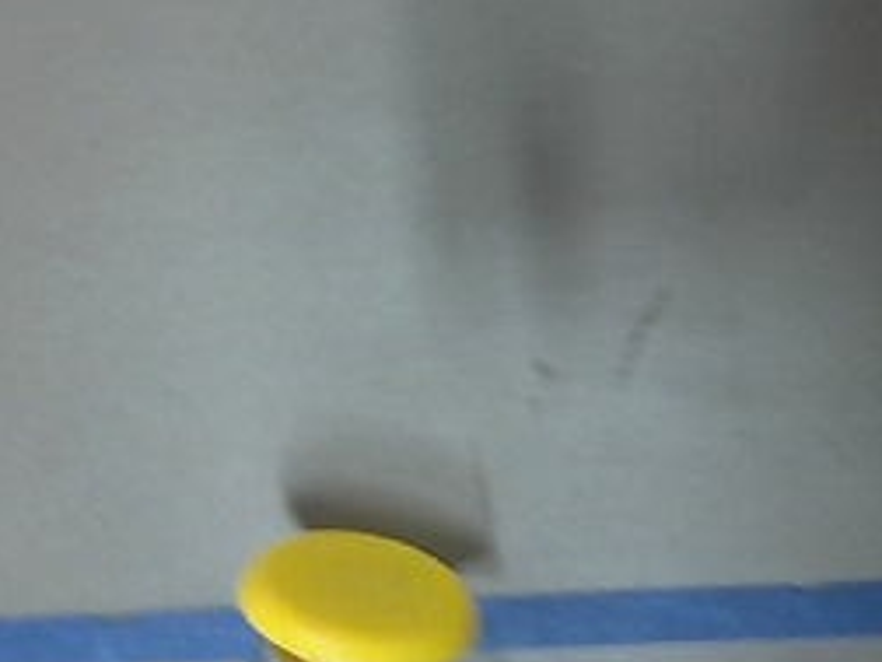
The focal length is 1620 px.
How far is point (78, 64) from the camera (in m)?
0.273
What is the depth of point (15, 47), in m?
0.273
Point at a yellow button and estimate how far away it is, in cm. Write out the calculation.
Location: (369, 618)
Edges: (245, 577), (474, 643)
Size in pixels = √((474 − 245)² + (643 − 577)²) = 238 px
Real size ≈ 3.8 cm
Depth = focal length × real size / size in pixels = 1620 × 3.8 / 238 = 25.9 cm
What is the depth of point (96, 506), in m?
0.283
